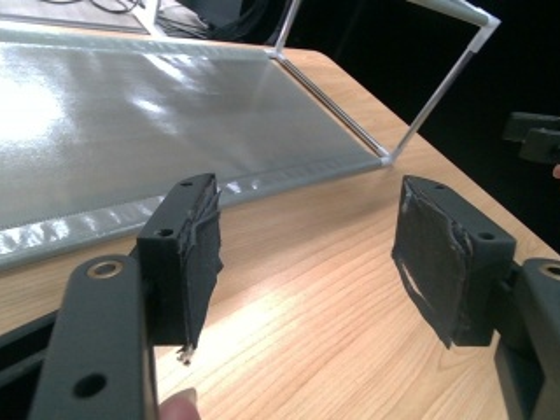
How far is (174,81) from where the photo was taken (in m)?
0.428

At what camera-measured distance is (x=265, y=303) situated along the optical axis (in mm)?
274

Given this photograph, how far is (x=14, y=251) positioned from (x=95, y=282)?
0.656 feet

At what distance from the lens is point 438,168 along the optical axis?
1.859 ft

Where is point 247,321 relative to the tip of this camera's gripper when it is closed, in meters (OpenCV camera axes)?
(-0.028, 0.080, 0.151)

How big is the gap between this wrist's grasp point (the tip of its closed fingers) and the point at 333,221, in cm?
26.9

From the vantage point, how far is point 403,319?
1.045ft

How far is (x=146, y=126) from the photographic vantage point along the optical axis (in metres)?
0.353

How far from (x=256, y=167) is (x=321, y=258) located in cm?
11.5

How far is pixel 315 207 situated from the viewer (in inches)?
14.83

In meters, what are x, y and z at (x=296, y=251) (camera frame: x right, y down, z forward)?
(0.014, 0.035, 0.324)

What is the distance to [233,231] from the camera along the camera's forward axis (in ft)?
1.016

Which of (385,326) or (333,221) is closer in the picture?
(385,326)

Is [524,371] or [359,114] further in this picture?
[359,114]

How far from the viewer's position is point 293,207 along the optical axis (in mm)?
362

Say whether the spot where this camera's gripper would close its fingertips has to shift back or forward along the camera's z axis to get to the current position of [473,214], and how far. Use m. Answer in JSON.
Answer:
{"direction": "back", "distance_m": 0.022}

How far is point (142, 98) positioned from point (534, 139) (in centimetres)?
35.0

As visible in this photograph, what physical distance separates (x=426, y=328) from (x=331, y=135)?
0.873ft

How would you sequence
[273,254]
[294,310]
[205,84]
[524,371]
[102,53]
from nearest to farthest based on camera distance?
[524,371], [294,310], [273,254], [102,53], [205,84]

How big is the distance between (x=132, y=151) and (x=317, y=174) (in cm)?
18.7

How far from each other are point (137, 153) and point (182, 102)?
105 millimetres

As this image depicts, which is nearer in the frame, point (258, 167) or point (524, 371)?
point (524, 371)

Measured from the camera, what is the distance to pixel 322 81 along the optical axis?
0.614 metres

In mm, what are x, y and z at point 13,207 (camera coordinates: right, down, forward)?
(-171, -2, 244)

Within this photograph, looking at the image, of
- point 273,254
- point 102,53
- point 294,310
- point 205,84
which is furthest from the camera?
point 205,84

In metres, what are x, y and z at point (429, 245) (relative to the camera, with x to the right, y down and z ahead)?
(0.036, 0.009, 0.091)

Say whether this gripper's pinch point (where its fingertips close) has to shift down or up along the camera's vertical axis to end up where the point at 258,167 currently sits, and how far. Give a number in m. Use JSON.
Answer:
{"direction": "up", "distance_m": 0.038}
